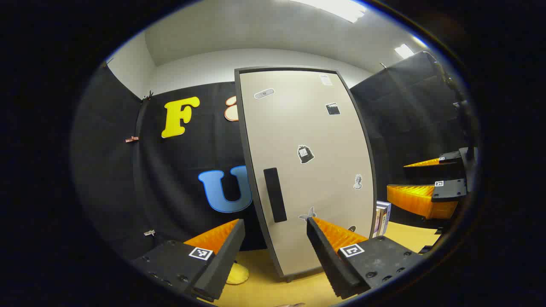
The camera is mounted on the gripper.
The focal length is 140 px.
- From the camera, how far is the spot at pixel (203, 123)?
A: 78 centimetres
B: 45 centimetres
- A
- From the camera, how far is the spot at pixel (197, 61)?
A: 19 centimetres
B: 193 centimetres
C: 90 centimetres
D: 42 centimetres
- C
- From the camera, how far is the spot at pixel (342, 99)?
A: 323 centimetres
B: 38 centimetres
C: 158 centimetres
D: 77 centimetres
- B
- From the camera, how far is the spot at pixel (286, 226)?
A: 64 centimetres
B: 128 centimetres
C: 16 centimetres
D: 32 centimetres
- D
- From the camera, how far is the spot at pixel (276, 198)?
A: 32 centimetres
B: 15 centimetres
- A
- From the camera, how far is the spot at pixel (309, 89)?
A: 38 centimetres
B: 26 centimetres
- A
- What's the range from the camera to the spot at pixel (332, 183)?
A: 35 centimetres
B: 192 centimetres
C: 108 centimetres
D: 61 centimetres
- A
